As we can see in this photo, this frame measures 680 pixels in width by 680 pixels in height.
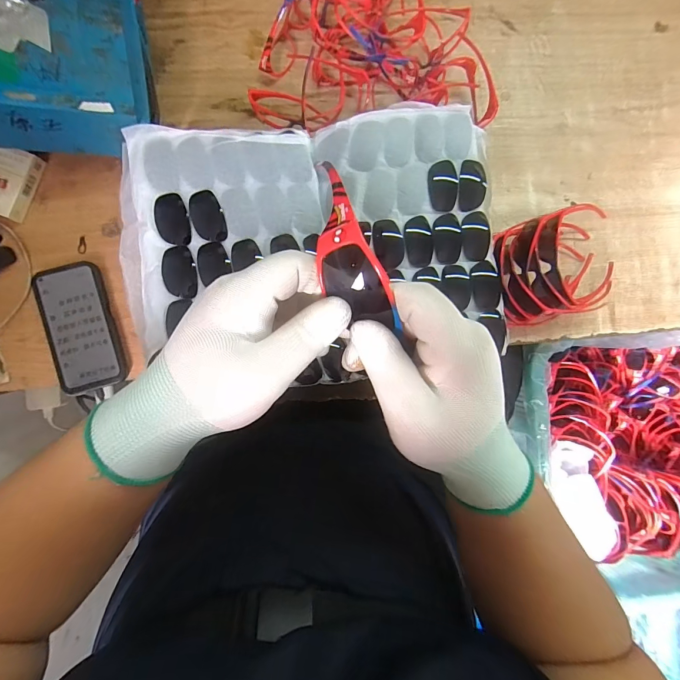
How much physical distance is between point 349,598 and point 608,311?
0.538 meters

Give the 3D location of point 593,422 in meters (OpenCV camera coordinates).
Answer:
(0.467, 0.152, 0.632)

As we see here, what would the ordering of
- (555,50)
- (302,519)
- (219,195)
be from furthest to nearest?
(555,50) > (219,195) > (302,519)

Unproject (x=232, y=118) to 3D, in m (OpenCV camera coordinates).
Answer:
(-0.153, -0.316, 0.490)

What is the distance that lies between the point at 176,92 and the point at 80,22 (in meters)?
0.121

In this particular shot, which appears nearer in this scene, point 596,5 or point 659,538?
point 596,5

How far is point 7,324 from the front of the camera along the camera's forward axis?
1.486 ft

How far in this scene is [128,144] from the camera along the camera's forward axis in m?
0.365

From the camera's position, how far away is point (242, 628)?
22.7cm

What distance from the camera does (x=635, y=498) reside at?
0.643 m

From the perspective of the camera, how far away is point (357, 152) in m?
0.376

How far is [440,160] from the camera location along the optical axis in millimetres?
387

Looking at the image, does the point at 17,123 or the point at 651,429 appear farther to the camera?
the point at 651,429

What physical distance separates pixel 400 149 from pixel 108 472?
0.392m

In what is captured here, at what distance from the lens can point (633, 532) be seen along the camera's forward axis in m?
0.636

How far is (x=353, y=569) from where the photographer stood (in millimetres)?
276

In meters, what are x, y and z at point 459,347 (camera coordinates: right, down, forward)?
(0.063, 0.004, 0.180)

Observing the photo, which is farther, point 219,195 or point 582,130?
point 582,130

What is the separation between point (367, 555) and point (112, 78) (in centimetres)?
55.8

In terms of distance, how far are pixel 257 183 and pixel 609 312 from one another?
1.762 feet

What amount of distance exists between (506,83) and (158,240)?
1.797ft

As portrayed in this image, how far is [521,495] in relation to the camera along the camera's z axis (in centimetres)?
21.3

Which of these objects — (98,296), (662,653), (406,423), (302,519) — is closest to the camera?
(406,423)
